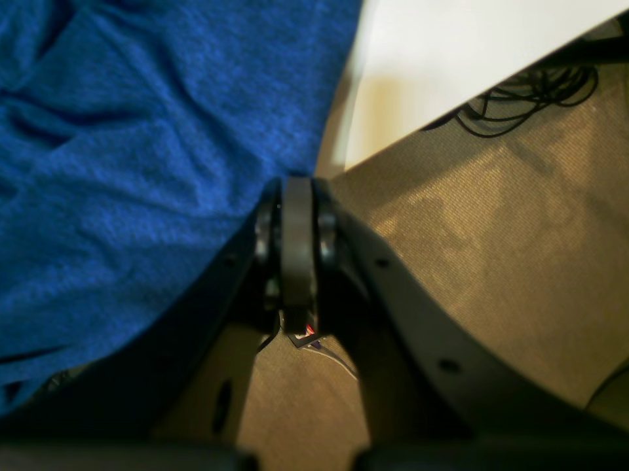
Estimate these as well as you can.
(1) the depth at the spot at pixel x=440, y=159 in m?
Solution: 0.879 meters
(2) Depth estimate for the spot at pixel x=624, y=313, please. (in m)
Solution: 1.006 meters
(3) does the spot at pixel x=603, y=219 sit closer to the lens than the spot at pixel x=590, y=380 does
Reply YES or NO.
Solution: YES
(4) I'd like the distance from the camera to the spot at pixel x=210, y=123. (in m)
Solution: 0.128 meters
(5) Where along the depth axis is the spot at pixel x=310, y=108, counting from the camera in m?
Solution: 0.122 meters
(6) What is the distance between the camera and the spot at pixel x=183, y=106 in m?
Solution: 0.125 meters
